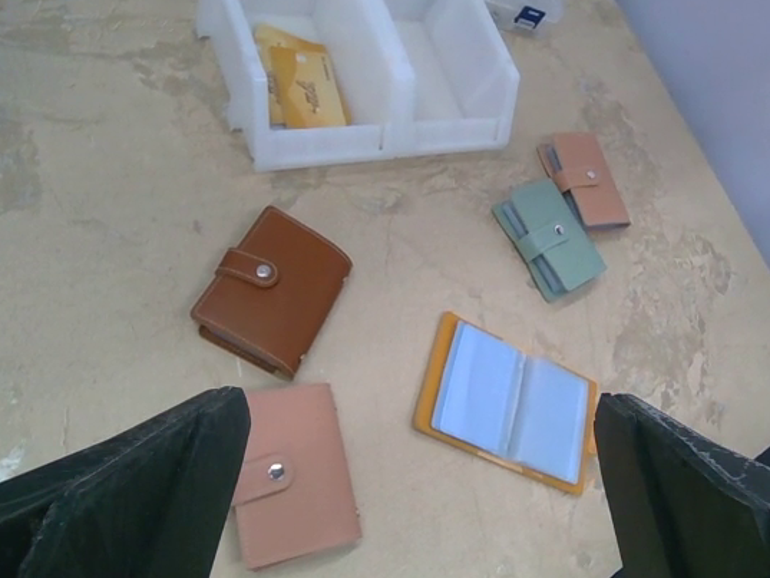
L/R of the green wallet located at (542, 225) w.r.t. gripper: right
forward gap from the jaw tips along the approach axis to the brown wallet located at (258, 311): 20 centimetres
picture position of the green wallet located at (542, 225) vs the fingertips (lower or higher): higher
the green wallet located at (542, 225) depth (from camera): 57 centimetres
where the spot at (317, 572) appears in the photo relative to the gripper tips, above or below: below
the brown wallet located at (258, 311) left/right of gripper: left
